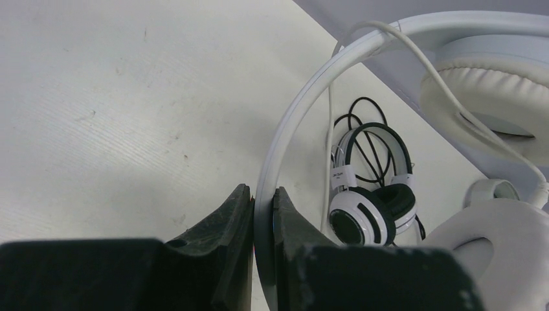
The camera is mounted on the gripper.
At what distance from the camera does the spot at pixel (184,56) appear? Approximately 14.6 in.
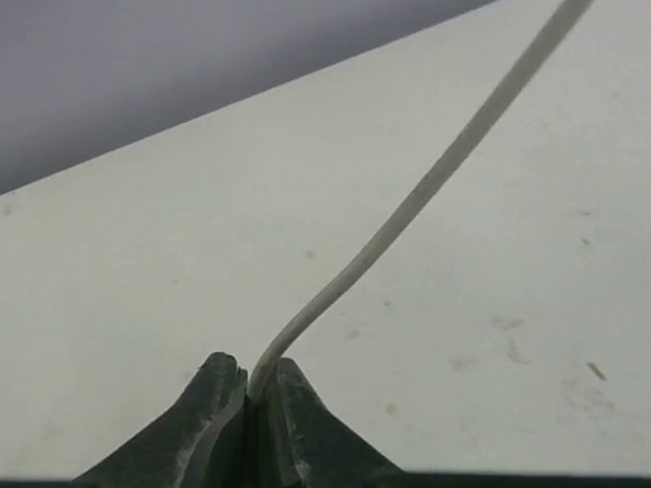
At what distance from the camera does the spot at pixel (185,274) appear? Approximately 18.3 in.
